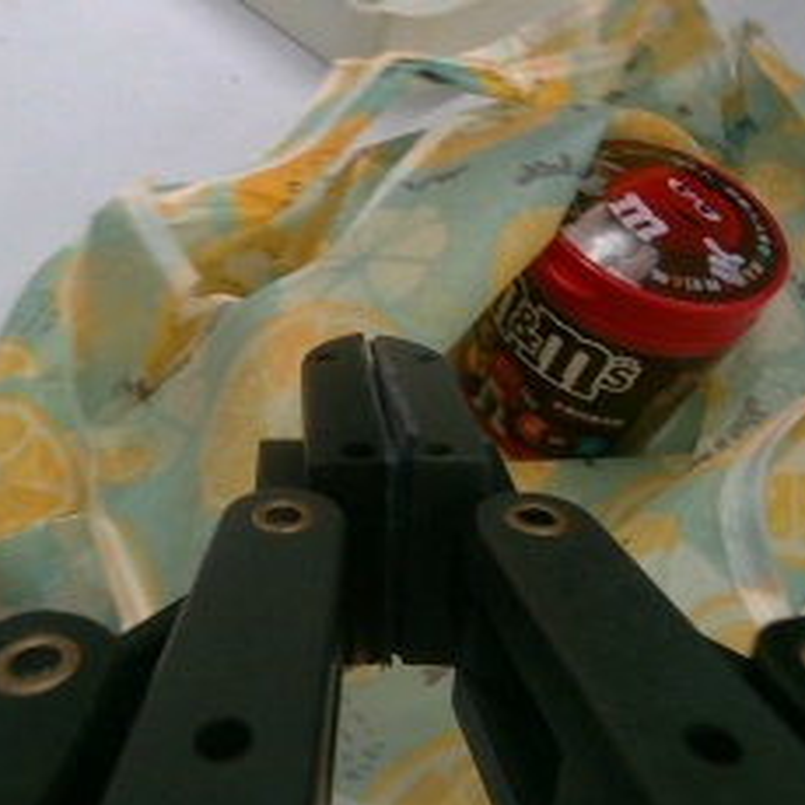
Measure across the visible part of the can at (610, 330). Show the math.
Actual size ≈ 9.1 cm
Endpoints: (520, 458), (721, 175)
Size in the image = √((721 - 520)² + (458 - 175)²) = 347 px
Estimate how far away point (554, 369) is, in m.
0.196
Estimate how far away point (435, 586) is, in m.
0.083
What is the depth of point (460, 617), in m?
0.081
